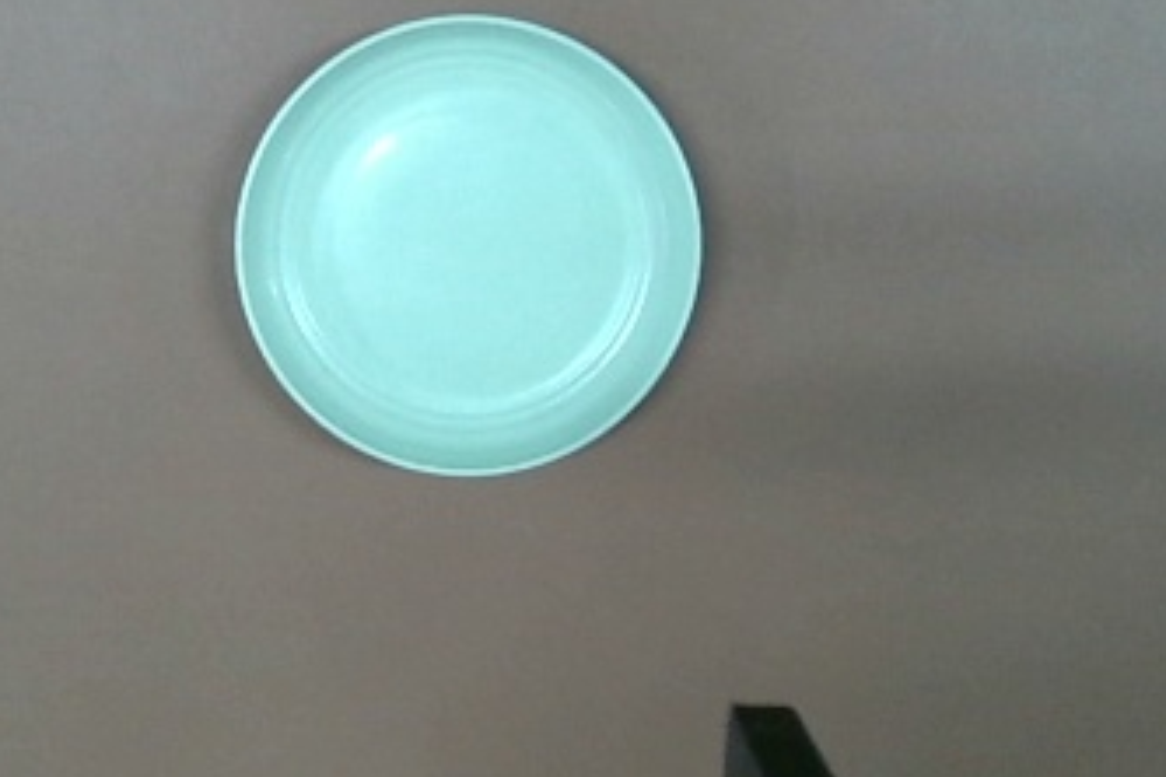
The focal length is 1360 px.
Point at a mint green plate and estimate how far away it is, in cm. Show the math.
Position in the image: (467, 208)
Opposite edges: (236, 245), (698, 245)
Size in pixels = 698 - 236 = 462 px
Physical size ≈ 19.9 cm
Distance from the camera = focal length * physical size / size in pixels = 1360 * 19.9 / 462 = 58.6 cm
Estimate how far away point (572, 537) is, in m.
0.625
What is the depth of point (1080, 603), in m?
0.624
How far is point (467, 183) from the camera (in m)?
0.601
